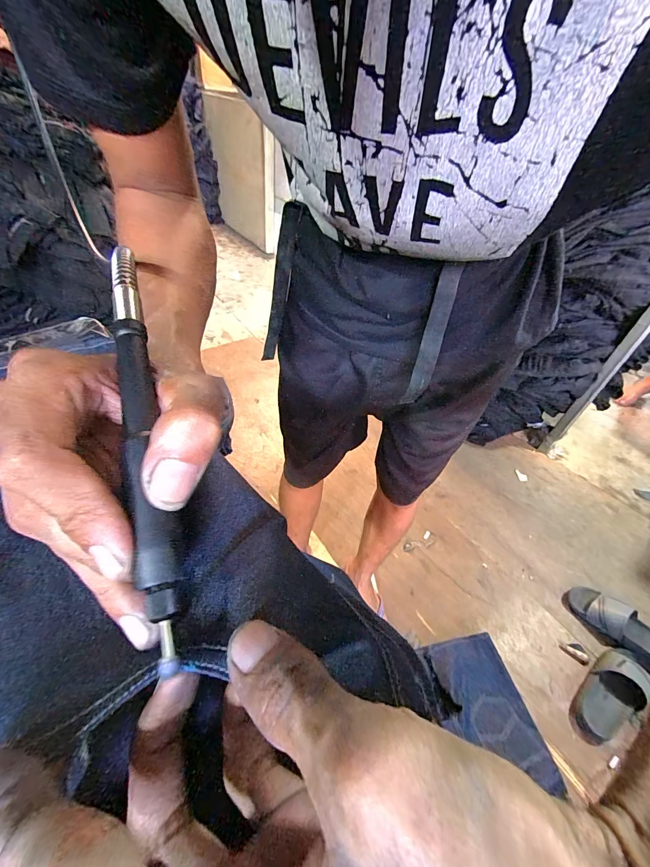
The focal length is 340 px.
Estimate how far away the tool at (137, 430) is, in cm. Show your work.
Opposite edges: (126, 247), (167, 678)
True span across the line of sight: about 18.6 cm
Apparent span = sqrt((167 - 126)^2 + (678 - 247)^2) = 433 px
Distance from the camera = focal length * true span / apparent span = 340 * 18.6 / 433 = 14.6 cm
